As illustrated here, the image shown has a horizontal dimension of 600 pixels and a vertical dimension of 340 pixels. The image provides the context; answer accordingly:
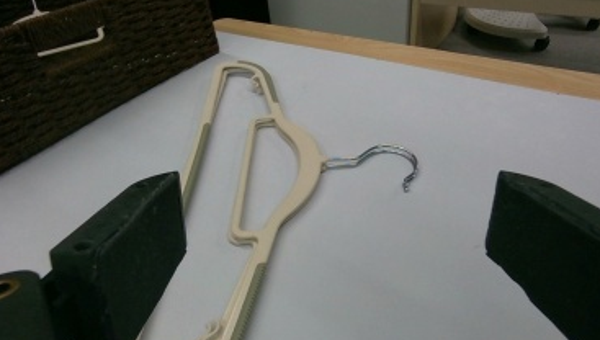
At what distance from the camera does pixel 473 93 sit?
0.37 meters

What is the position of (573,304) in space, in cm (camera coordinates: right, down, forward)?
(5.6, 2.8, 7.2)

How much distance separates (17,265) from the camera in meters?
0.28

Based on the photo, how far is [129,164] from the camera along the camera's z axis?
35.7cm

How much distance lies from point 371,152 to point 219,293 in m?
0.17

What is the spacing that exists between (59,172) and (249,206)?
215 mm

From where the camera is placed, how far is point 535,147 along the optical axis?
0.30 metres

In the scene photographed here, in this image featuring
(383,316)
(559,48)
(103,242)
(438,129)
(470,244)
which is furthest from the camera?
(559,48)

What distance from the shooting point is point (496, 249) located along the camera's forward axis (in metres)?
0.10

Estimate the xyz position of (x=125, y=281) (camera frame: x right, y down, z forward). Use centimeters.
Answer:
(-3.4, 2.2, 6.9)

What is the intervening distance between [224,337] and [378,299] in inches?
3.74

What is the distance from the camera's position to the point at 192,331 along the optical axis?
22.1cm

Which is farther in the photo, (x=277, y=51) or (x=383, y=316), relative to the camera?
(x=277, y=51)

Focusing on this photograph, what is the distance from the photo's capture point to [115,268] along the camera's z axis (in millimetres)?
66

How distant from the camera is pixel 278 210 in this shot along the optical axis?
0.917 ft

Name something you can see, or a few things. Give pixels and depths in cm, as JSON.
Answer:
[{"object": "basket", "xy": [80, 76], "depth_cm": 39.3}]

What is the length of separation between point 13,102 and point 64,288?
39.0 centimetres

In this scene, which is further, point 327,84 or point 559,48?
point 559,48
